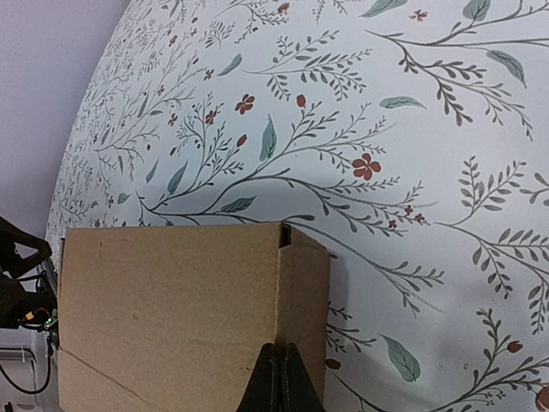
| camera-to-spot at pixel <475, 262> distance | 10.3 cm. |
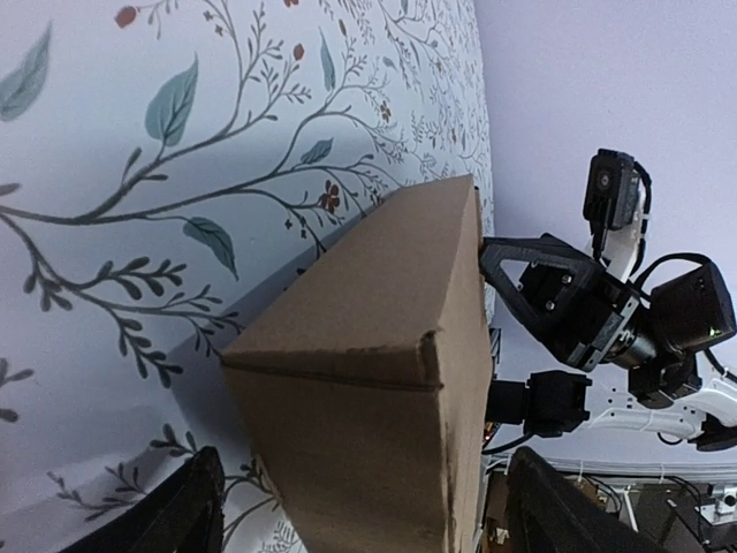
| camera-to-spot at pixel <461, 48> distance | 44.7 cm. |
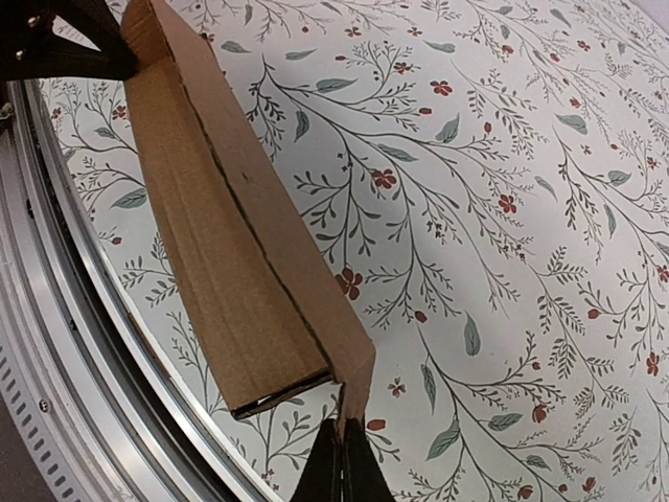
| camera-to-spot at pixel <65, 126> distance | 25.7 cm. |
